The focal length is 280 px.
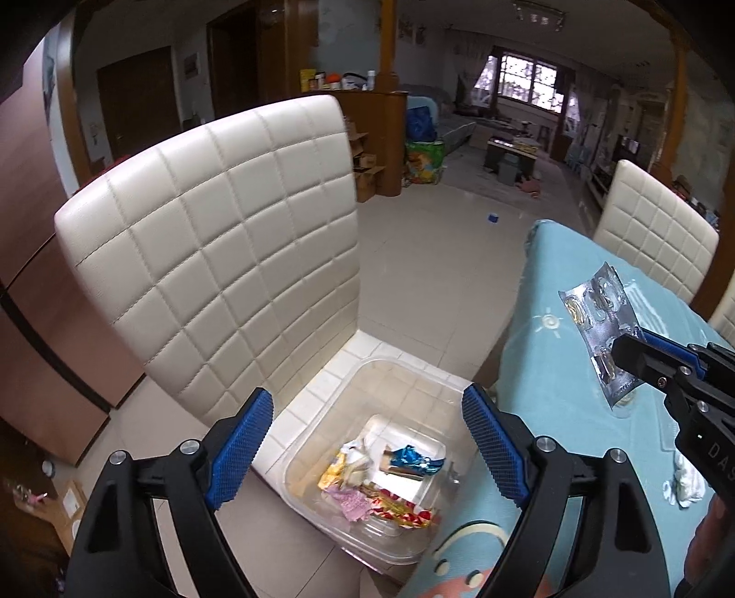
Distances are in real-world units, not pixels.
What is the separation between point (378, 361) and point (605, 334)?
33.7 cm

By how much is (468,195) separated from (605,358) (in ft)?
7.744

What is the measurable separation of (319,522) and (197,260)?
0.324 meters

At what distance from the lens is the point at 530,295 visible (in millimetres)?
348

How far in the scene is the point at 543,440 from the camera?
0.069 meters

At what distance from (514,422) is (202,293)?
0.305 m

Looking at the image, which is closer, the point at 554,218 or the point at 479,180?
the point at 554,218

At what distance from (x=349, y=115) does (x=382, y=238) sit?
1.038m

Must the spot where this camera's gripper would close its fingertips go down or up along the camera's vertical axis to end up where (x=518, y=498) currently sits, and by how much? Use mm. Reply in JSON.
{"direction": "down", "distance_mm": 17}

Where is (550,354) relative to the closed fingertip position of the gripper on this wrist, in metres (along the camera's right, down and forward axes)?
(0.199, 0.011, 0.129)

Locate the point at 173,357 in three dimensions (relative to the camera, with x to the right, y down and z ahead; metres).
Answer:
(-0.212, 0.049, 0.252)

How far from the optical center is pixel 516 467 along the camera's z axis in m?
0.064

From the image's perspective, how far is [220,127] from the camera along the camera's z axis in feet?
0.745

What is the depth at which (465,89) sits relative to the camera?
393.8 centimetres

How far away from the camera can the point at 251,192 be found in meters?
0.280

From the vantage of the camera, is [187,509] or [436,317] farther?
[436,317]

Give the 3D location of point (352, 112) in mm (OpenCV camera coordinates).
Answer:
(-113, -1483, 1707)

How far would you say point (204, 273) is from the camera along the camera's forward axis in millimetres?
266

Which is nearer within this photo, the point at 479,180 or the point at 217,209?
the point at 217,209

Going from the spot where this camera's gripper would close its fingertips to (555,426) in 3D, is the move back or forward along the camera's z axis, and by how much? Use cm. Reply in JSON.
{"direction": "forward", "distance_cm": 7.4}

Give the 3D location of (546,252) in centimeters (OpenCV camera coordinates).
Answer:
(29.8, -10.1, 39.6)

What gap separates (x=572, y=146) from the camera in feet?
11.352

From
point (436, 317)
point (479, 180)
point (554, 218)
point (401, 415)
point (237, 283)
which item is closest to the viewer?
point (237, 283)

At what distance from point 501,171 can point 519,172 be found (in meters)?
0.213

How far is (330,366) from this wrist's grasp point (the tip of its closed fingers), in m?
0.483

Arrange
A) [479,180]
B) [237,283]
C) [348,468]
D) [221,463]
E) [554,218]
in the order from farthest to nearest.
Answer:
1. [479,180]
2. [554,218]
3. [348,468]
4. [237,283]
5. [221,463]

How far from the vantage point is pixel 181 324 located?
0.255 m
